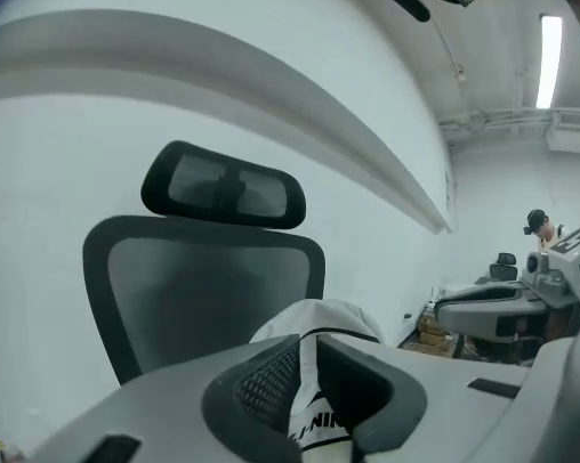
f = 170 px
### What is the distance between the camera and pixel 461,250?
Around 185.6 centimeters.

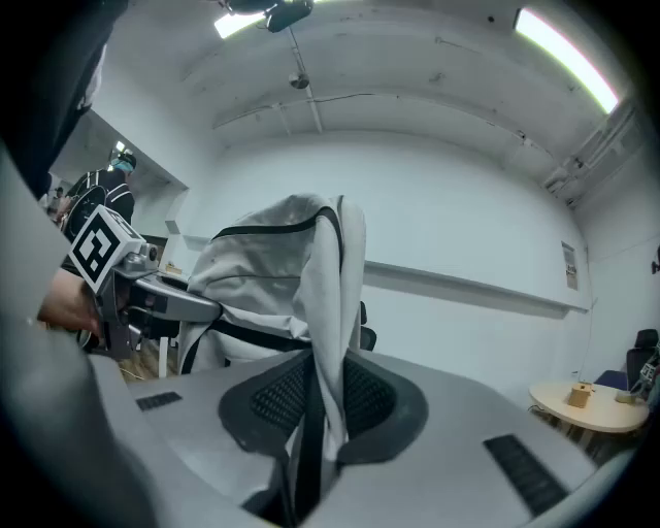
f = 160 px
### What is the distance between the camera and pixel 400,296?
Around 106.7 centimeters.

